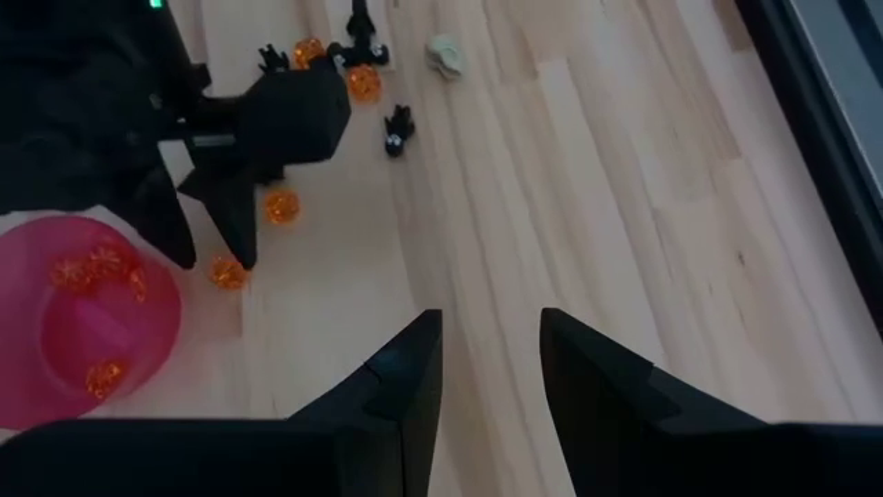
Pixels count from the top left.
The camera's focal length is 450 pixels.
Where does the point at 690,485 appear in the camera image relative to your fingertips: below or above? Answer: below
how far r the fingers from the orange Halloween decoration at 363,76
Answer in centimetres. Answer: about 26.2 centimetres
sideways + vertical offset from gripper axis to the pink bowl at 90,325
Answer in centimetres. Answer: left: 24.2 centimetres and down: 9.1 centimetres
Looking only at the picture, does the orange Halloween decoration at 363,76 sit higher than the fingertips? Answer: yes
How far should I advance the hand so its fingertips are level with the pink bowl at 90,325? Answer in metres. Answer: about 0.159 metres
